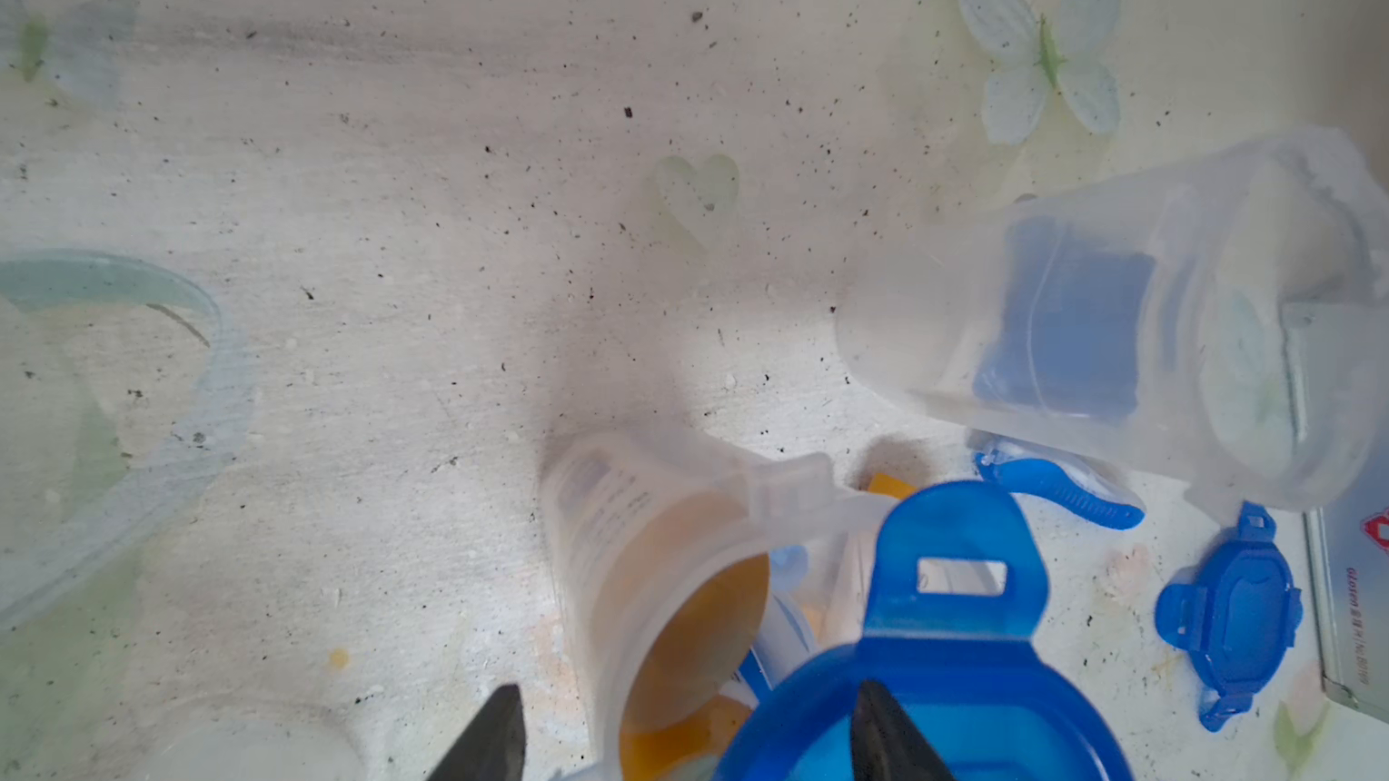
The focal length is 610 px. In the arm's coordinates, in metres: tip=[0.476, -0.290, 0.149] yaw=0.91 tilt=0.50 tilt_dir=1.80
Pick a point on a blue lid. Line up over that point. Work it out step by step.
Blue lid: pixel (1230, 617)
Spot straight below the gripper: (572, 492)
Gap right in the picture ≈ 0.366 m
Gap up in the picture ≈ -0.101 m
Picture right, in the arm's axes = (cos(yaw), sin(yaw)) = (cos(0.91), sin(0.91)) = (0.614, 0.790)
Picture up, in the arm's axes = (-sin(yaw), cos(yaw)) = (-0.790, 0.614)
Move = gap right × picture right + gap up × picture up = 0.366 × (0.614, 0.790) + (-0.101) × (-0.790, 0.614) = (0.305, 0.227) m
Target = tip + move = (0.476, -0.290) + (0.305, 0.227) = (0.781, -0.063) m
Length of the move = √(0.305² + 0.227²) = 0.380 m
Lined up before the move (within 0.02 m)? 0.380 ≥ 0.02, so no
